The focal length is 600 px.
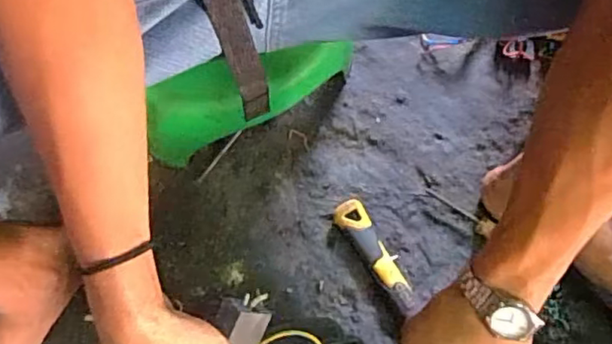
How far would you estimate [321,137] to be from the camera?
27.89 inches

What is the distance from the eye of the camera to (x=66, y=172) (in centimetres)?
33.9

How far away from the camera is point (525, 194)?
0.378 meters

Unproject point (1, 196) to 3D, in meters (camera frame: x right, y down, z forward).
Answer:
(-0.338, 0.027, 0.672)

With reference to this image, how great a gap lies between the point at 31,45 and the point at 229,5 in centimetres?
13.3

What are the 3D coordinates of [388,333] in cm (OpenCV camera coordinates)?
(8.7, 17.2, 64.1)

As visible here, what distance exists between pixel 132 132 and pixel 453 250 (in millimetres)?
429

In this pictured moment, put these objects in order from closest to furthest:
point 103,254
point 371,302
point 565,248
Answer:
point 103,254
point 565,248
point 371,302

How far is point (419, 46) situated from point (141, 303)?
19.77 inches

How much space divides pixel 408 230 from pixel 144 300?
39.1cm

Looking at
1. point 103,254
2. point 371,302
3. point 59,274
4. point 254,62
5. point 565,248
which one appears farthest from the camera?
point 371,302

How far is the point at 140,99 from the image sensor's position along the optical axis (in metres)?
0.368

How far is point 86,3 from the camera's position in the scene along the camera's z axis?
338 mm

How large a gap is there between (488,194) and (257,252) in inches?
10.48

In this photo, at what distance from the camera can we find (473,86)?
2.371ft

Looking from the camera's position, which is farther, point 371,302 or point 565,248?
point 371,302

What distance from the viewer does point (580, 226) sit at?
0.364m

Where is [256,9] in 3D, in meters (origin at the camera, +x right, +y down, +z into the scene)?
(-0.034, -0.112, 0.412)

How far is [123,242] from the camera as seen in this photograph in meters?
0.354

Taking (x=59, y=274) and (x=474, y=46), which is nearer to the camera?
(x=59, y=274)

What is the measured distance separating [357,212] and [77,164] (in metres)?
0.377

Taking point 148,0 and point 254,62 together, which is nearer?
point 148,0

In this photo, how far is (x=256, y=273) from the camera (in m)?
0.656
